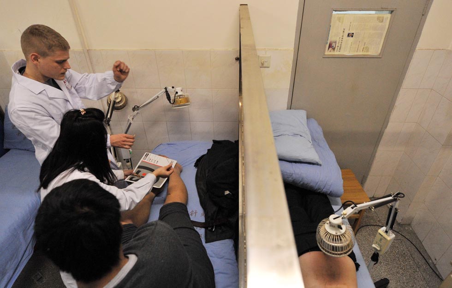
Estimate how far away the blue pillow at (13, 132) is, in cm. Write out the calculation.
Edges: (4, 109), (34, 151)
Real size ≈ 44.9 cm
Size in the image = sqrt((34 - 4)^2 + (151 - 109)^2) = 52 px
Focal length ≈ 260 px
Depth = focal length * real size / size in the image = 260 * 44.9 / 52 = 224.5 cm
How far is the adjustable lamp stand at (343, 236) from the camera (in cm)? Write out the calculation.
Edges: (315, 234), (394, 234)
Real size ≈ 26.5 cm
Size in the image = 394 - 315 = 79 px
Depth = focal length * real size / size in the image = 260 * 26.5 / 79 = 87.2 cm
